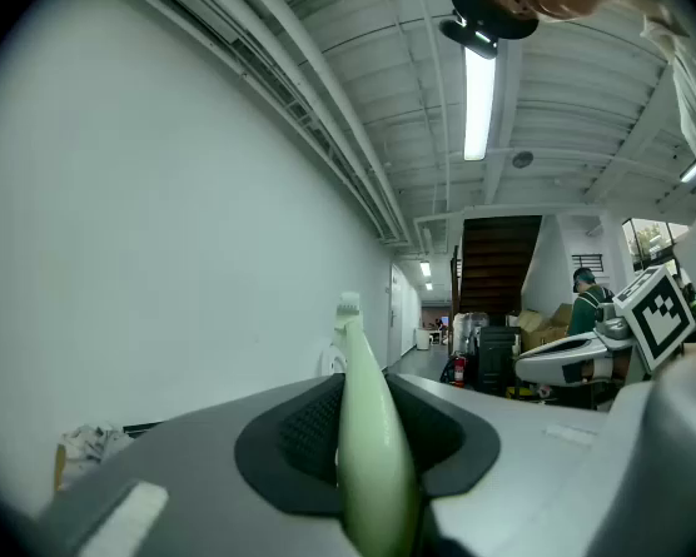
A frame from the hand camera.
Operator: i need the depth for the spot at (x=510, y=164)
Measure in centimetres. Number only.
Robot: 143.8
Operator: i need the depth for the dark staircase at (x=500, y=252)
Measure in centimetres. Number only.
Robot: 249.2
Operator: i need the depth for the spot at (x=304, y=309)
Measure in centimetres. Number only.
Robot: 132.4
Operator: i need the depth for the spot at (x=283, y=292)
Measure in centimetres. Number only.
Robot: 115.4
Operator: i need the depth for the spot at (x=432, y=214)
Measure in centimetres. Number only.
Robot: 226.6
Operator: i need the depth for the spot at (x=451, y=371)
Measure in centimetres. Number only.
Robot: 217.9
